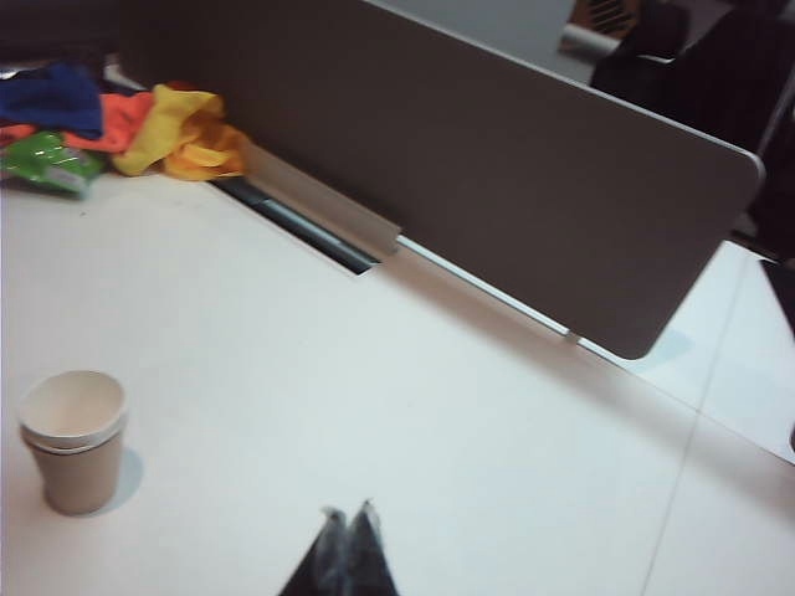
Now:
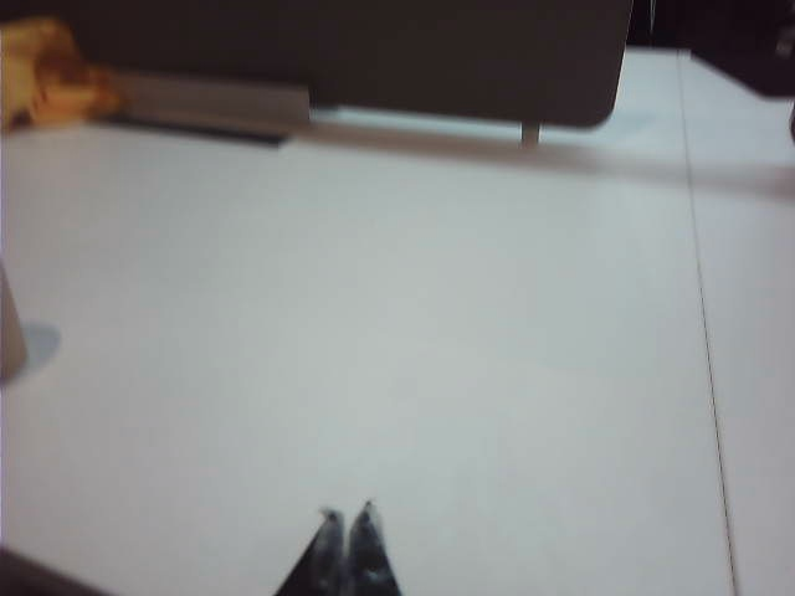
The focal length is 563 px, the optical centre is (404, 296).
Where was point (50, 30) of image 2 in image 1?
[206, 97]
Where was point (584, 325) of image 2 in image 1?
out of view
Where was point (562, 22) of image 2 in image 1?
[628, 275]
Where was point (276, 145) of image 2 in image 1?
[358, 274]
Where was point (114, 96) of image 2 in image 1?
[240, 163]
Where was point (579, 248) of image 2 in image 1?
[563, 509]
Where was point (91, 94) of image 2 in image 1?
[220, 158]
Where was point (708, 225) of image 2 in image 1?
[678, 517]
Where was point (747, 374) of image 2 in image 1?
out of view
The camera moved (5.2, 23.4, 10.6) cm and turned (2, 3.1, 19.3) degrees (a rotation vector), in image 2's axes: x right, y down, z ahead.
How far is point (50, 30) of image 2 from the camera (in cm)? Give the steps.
Same point in image 1: (206, 97)
Lens distortion: small
Without the rotation = (206, 97) rotated by (-2, -3.1, -19.3) degrees = (121, 196)
Shift in y = 196 - 30 = 166 px
Pixels from centre = 196 - 296 = -100 px
Depth = (focal length × move down - pixels from centre × move ahead) / shift = (563 × 23.4 - (-100) × 10.6) / 166 = (13174.2 - (-1060)) / 166 = 14234.2 / 166 = 85.7 cm
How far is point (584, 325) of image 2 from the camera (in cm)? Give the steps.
Same point in image 1: out of view, so can't triangulate
Depth by eye ≈ 42.1 cm
